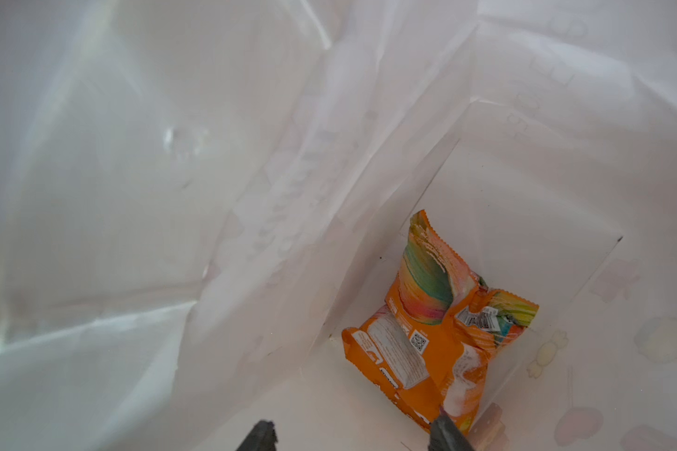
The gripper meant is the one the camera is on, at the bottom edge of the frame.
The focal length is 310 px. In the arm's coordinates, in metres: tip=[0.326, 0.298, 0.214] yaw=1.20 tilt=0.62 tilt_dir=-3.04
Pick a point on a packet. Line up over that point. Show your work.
Packet: pixel (425, 346)
Going straight down, the gripper lands at: (408, 345)
Gap right in the image ~ 0.012 m
Gap up in the image ~ 0.002 m
Image right, in the arm's axes = (cos(yaw), sin(yaw)) = (cos(1.20), sin(1.20)) = (0.362, 0.932)
Image up, in the arm's axes = (-sin(yaw), cos(yaw)) = (-0.932, 0.362)
Move = gap right * image right + gap up * image up = 0.012 * (0.362, 0.932) + 0.002 * (-0.932, 0.362) = (0.002, 0.012) m
New position = tip + move = (0.326, 0.298) + (0.002, 0.012) = (0.328, 0.310) m
Distance to move = sqrt(0.002**2 + 0.012**2) = 0.012 m
Lined up before the move (within 0.02 m)? 0.012 < 0.02, so yes
